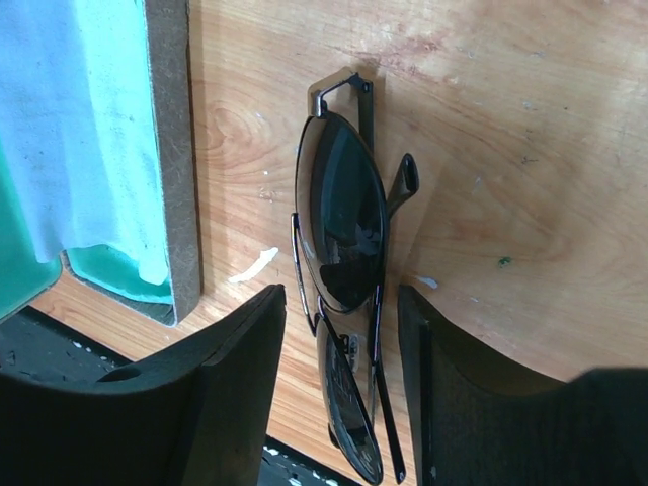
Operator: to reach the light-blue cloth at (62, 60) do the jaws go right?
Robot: no
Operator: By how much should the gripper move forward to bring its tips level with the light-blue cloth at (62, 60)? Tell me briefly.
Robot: Around 6.3 cm to go.
